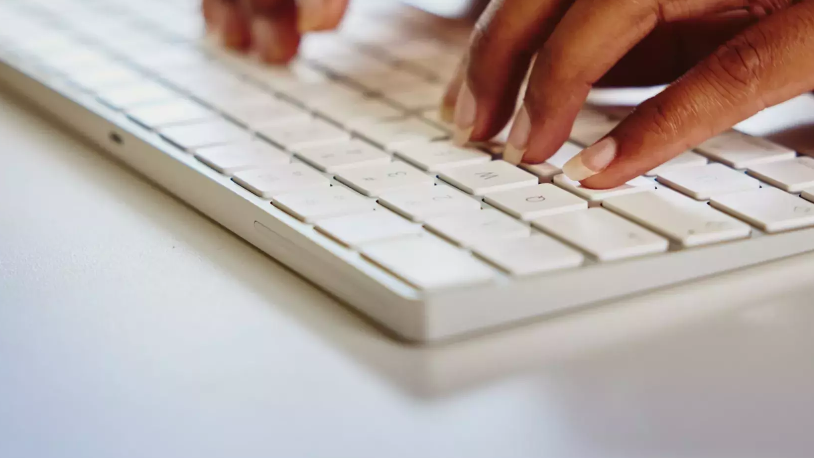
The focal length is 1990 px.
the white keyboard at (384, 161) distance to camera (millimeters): 404
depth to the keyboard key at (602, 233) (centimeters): 36.7
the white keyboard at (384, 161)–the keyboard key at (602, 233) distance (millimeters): 56
